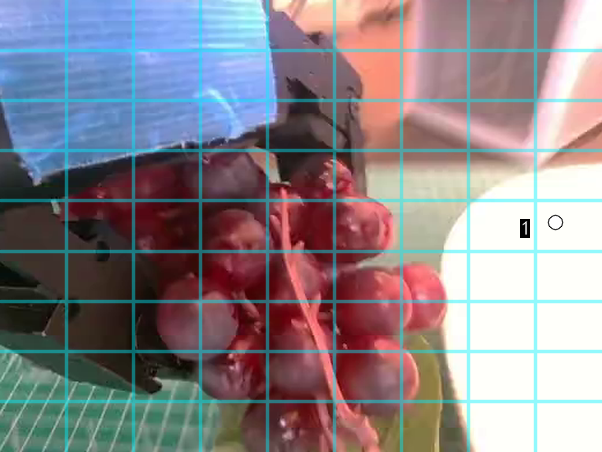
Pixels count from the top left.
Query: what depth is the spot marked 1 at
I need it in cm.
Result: Its depth is about 22.3 cm.
